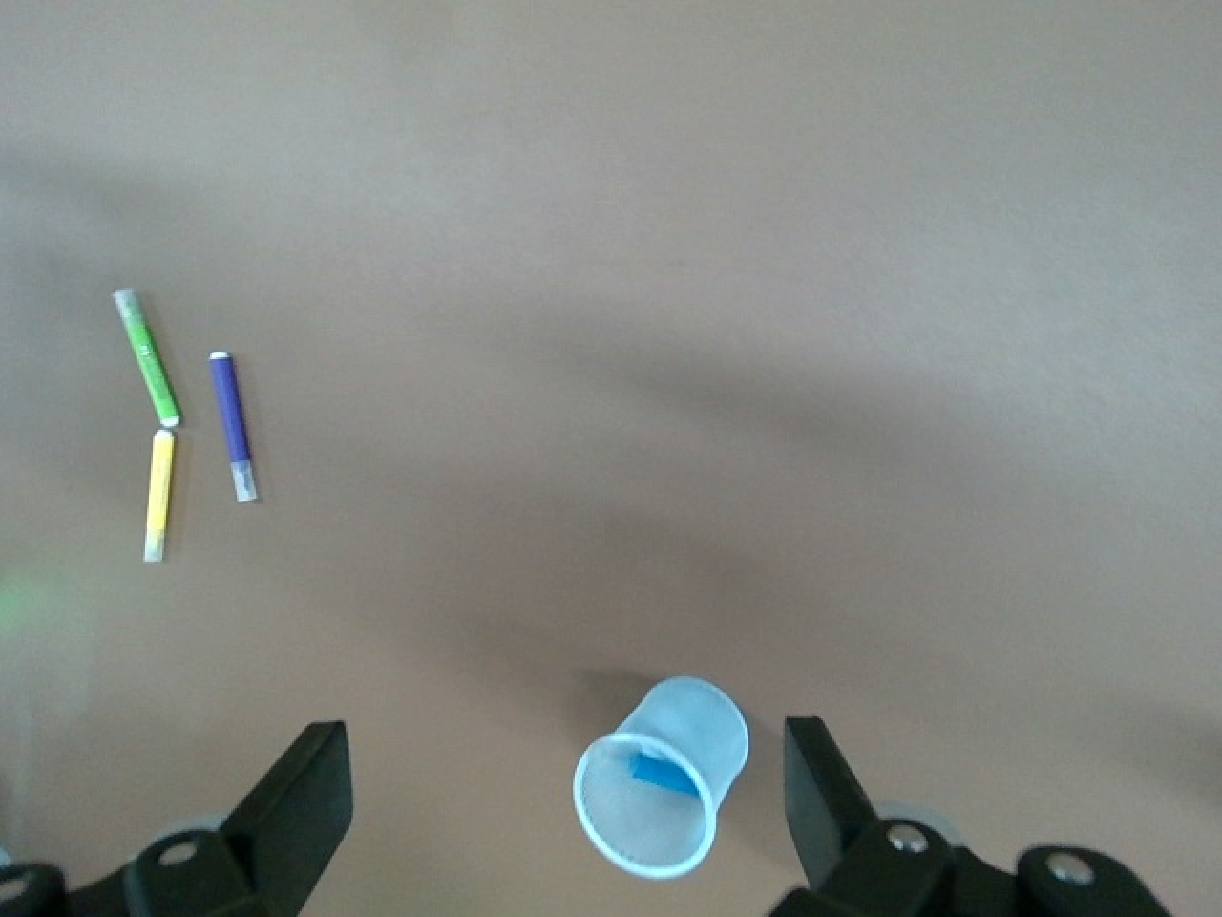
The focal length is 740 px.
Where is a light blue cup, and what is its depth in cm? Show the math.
Position in the image: (652, 784)
Edge pixels: (599, 850), (738, 710)
Apparent span = sqrt((738 - 599)**2 + (850 - 710)**2) = 197 px
True span ~ 12.6 cm
Distance = focal length * true span / apparent span = 740 * 12.6 / 197 = 47.3 cm
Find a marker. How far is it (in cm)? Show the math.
Position in the image: (128, 304)
Edge pixels: (123, 291), (173, 425)
Apparent span = sqrt((173 - 123)**2 + (425 - 291)**2) = 143 px
True span ~ 13.2 cm
Distance = focal length * true span / apparent span = 740 * 13.2 / 143 = 68.3 cm
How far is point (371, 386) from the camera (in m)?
0.592
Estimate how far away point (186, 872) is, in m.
0.099
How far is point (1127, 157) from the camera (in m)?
0.380
